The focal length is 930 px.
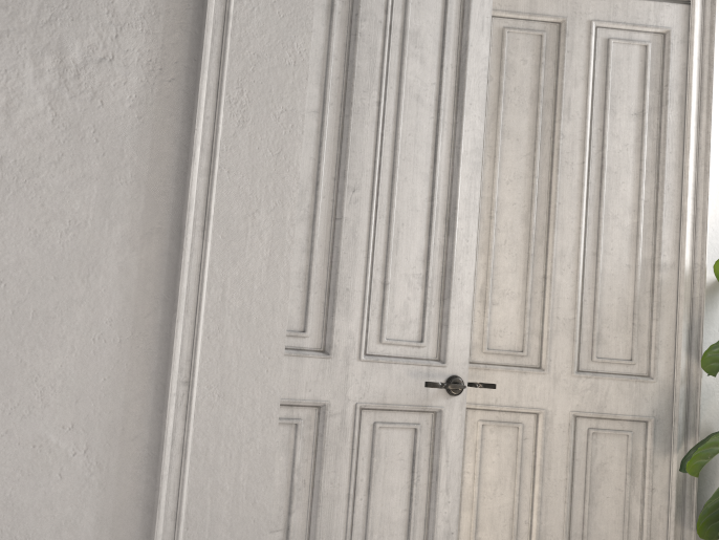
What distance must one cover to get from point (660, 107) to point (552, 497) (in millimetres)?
1826

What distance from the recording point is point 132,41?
3097mm

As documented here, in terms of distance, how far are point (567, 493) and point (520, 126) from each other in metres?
1.64

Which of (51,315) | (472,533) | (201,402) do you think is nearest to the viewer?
(51,315)

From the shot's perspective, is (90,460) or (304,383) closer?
(90,460)

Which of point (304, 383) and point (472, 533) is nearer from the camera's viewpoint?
point (304, 383)

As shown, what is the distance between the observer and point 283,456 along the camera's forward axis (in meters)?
3.31

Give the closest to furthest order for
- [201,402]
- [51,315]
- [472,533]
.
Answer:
[51,315] → [201,402] → [472,533]

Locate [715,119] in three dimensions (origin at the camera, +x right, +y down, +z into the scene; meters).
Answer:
(1.65, -0.70, 4.28)

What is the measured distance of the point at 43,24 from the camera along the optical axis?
297cm

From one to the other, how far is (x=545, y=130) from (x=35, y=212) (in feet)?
7.51

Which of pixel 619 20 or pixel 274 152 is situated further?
pixel 619 20

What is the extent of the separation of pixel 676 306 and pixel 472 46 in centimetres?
149

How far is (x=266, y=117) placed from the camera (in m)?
3.30

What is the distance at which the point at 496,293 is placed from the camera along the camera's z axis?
4.11 metres

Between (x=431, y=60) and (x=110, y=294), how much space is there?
5.09 feet

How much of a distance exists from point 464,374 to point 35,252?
166cm

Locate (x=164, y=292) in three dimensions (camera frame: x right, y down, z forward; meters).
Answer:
(-0.65, 0.07, 3.11)

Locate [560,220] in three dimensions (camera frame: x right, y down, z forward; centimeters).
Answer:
(90, -22, 414)

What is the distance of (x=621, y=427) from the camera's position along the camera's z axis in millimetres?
4093

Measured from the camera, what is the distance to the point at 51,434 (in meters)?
2.93

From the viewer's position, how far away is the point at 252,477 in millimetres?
3212

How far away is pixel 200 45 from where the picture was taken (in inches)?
125
